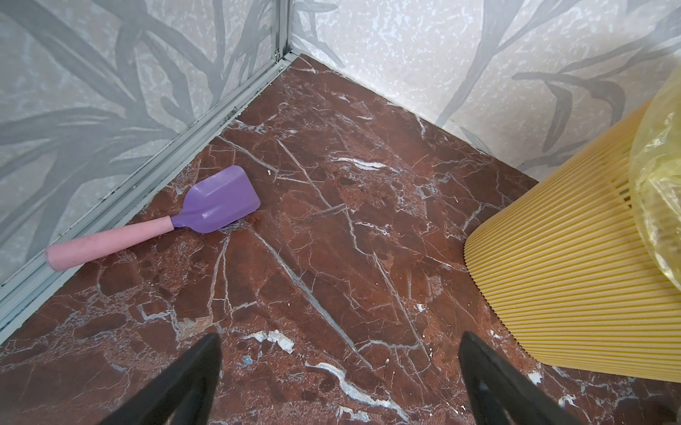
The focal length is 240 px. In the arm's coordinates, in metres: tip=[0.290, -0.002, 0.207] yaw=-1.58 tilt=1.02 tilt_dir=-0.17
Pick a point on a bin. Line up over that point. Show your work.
Bin: pixel (571, 294)
Going straight down, the gripper lands at: (290, 358)
Gap right in the picture ≈ 0.270 m
Gap up in the picture ≈ 0.049 m
Picture right, in the arm's axes = (cos(yaw), sin(yaw)) = (cos(-1.58), sin(-1.58)) = (-0.009, -1.000)
Picture up, in the arm's axes = (-sin(yaw), cos(yaw)) = (1.000, -0.009)
Move = gap right × picture right + gap up × picture up = 0.270 × (-0.009, -1.000) + 0.049 × (1.000, -0.009) = (0.047, -0.270) m
Goal = tip + move = (0.290, -0.002) + (0.047, -0.270) = (0.337, -0.272) m
Length of the move = √(0.047² + (-0.270)²) = 0.274 m
Lined up before the move (within 0.02 m)? 0.274 ≥ 0.02, so no
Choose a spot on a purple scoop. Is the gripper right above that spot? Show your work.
Purple scoop: pixel (217, 200)
Going straight down, the gripper lands at: (290, 358)
Gap right in the picture ≈ -0.109 m
Gap up in the picture ≈ 0.163 m
Picture right, in the arm's axes = (cos(yaw), sin(yaw)) = (cos(-1.58), sin(-1.58)) = (-0.009, -1.000)
Picture up, in the arm's axes = (-sin(yaw), cos(yaw)) = (1.000, -0.009)
Move = gap right × picture right + gap up × picture up = -0.109 × (-0.009, -1.000) + 0.163 × (1.000, -0.009) = (0.164, 0.108) m
Goal = tip + move = (0.290, -0.002) + (0.164, 0.108) = (0.454, 0.106) m
Length of the move = √(0.164² + 0.108²) = 0.196 m
Lined up (within 0.02 m)? 0.196 ≥ 0.02, so no
